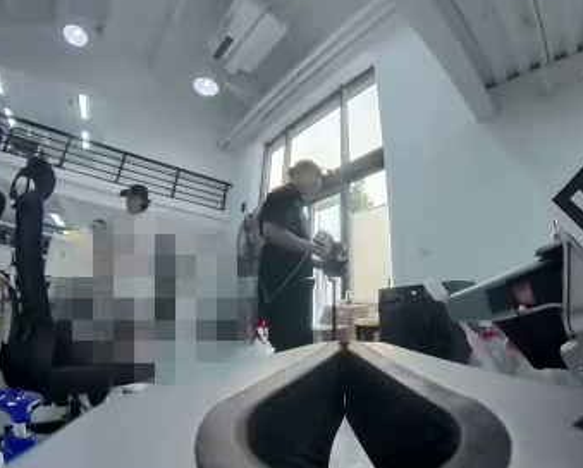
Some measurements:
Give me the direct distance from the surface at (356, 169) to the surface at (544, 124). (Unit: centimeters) Close to 260.6 cm.
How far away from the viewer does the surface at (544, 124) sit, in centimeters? Roughly 156.0 cm.
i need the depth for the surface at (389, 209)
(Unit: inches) The surface at (389, 209) sits about 114.1 in away.
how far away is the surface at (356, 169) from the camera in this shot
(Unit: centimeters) Roughly 384.7 cm.
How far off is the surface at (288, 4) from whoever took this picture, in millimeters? Its depth is about 4029 mm.
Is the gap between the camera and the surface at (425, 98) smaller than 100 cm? nope
